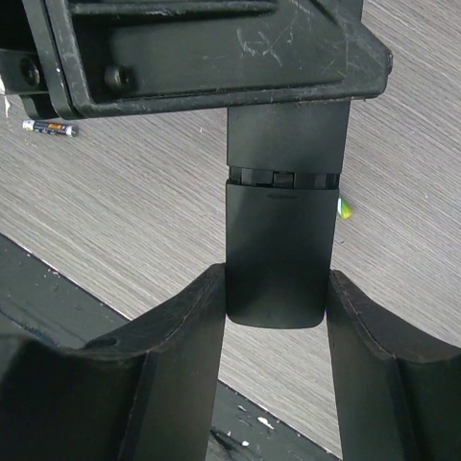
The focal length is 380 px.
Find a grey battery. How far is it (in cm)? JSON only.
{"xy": [52, 127], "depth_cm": 30.4}
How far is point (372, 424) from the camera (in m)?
0.074
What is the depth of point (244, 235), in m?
0.133
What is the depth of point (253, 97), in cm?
10.2
